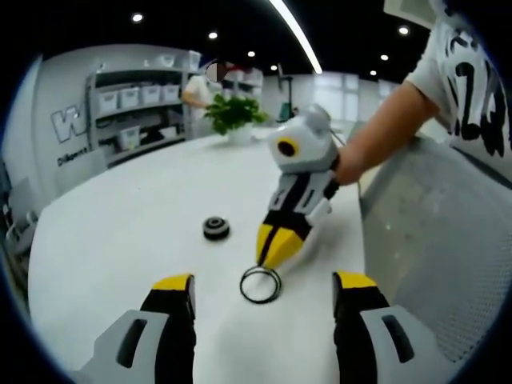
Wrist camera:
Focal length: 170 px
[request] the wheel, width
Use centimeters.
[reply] About 4.1 cm across.
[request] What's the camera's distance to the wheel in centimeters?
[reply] Around 24.4 cm.
